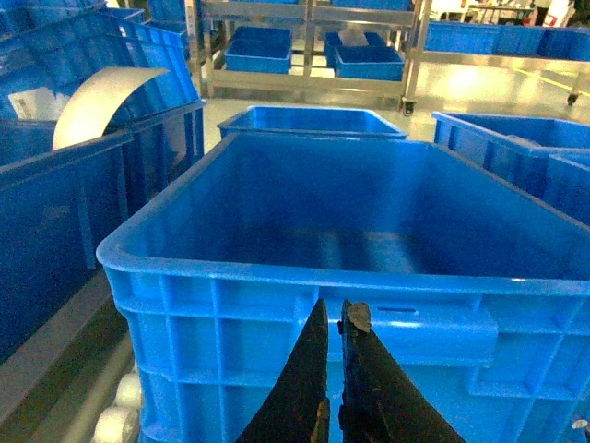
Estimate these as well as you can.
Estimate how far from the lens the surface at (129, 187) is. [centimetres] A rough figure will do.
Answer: 58 centimetres.
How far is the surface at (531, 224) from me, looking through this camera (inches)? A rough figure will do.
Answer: 13 inches.
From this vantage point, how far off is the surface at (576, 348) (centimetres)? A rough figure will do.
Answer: 20 centimetres.
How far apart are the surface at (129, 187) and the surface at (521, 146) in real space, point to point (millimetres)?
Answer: 618 millimetres.
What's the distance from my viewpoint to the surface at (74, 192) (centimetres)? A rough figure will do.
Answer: 42 centimetres.
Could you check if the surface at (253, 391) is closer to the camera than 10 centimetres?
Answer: No.
